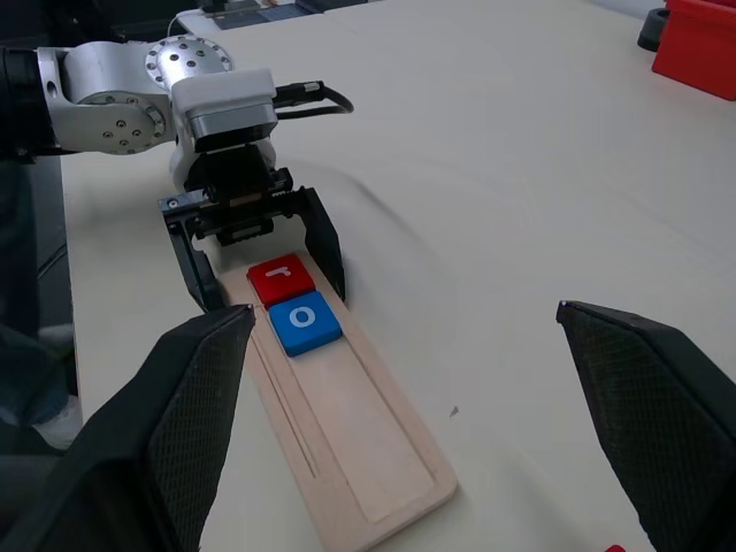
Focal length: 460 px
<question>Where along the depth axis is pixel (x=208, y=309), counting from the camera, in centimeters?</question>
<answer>About 24.2 centimeters from the camera.</answer>
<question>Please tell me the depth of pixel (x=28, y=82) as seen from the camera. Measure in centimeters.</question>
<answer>Its depth is about 26.4 centimeters.</answer>
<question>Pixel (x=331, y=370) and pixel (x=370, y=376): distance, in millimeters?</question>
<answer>Just about 20 millimeters.</answer>
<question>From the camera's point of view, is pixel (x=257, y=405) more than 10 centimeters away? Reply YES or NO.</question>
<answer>YES</answer>
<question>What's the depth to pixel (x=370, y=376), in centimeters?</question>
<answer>23.4 centimeters.</answer>
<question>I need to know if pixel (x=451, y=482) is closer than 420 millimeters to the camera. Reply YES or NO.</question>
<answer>YES</answer>
